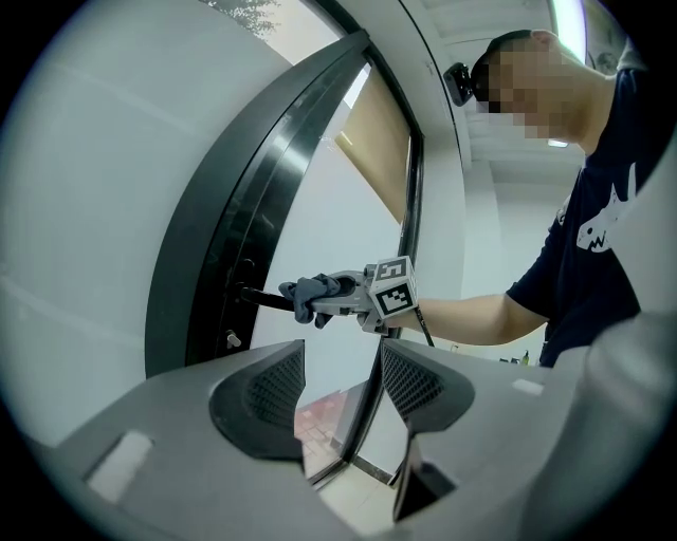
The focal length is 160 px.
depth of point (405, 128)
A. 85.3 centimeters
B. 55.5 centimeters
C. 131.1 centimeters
A

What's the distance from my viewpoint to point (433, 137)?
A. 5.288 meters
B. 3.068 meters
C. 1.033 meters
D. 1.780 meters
C

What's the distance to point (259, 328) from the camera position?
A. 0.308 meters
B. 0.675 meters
A

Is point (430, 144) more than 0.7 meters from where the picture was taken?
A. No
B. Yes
B

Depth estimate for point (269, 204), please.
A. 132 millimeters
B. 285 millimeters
B

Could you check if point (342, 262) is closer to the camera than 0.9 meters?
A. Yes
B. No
A

